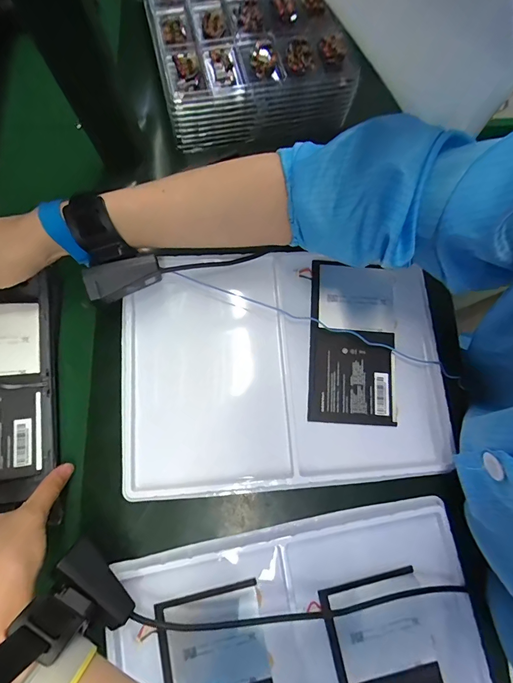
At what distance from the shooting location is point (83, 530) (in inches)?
12.47

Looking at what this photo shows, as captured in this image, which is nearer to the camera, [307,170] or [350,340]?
[307,170]

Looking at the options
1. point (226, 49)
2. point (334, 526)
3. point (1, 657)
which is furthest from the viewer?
point (226, 49)

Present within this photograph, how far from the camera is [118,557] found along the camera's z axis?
0.32 m

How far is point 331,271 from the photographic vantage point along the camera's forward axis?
378 mm

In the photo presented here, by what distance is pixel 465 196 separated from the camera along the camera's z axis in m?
0.23

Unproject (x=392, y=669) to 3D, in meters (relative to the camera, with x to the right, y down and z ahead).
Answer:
(0.120, 0.290, 0.308)

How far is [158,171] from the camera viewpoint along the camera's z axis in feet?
1.28

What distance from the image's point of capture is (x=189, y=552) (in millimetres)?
316

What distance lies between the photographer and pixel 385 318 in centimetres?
37.8

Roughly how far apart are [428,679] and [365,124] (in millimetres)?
464

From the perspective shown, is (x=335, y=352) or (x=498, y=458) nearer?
(x=498, y=458)

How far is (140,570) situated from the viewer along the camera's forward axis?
0.30 meters

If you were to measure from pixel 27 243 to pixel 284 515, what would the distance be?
340 millimetres

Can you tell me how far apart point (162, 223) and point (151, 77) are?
0.23 m

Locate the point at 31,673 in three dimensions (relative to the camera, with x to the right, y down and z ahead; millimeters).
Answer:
(-133, 196, 205)

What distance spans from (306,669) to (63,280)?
43.5 cm

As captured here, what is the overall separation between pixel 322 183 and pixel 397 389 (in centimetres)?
22.0

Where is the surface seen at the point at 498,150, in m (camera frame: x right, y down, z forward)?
(0.153, -0.121, 0.221)

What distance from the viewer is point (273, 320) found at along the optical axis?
35.8cm

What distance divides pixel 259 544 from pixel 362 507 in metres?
0.10

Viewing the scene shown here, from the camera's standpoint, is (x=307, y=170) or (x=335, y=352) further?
(x=335, y=352)

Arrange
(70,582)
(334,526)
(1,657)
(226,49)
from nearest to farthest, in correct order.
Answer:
(1,657), (70,582), (334,526), (226,49)
